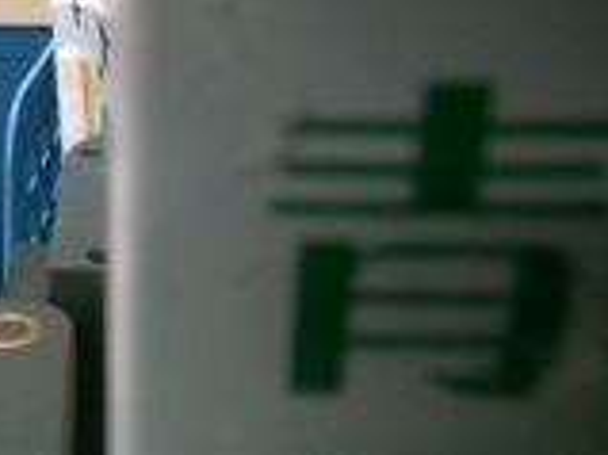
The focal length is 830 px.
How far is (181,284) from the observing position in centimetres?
4.8

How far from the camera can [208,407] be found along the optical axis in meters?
0.05

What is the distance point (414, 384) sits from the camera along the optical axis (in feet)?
0.17

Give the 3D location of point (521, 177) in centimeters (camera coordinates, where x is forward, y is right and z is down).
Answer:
(4.7, 1.1, -0.3)

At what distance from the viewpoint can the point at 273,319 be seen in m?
0.05

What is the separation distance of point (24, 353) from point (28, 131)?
0.555 feet

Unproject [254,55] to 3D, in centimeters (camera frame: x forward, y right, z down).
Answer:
(4.3, -0.3, -0.9)

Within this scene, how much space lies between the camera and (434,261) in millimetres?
49

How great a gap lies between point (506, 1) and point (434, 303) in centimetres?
1.7

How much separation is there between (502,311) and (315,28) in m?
0.02

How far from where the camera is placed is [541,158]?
4.7 cm

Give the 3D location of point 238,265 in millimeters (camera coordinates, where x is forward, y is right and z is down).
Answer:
(48, -4, 2)

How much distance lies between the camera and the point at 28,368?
0.08 meters

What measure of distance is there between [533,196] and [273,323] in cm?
1.6

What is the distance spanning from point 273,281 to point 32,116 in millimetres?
207

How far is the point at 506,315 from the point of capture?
0.167 feet

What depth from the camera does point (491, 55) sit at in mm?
45
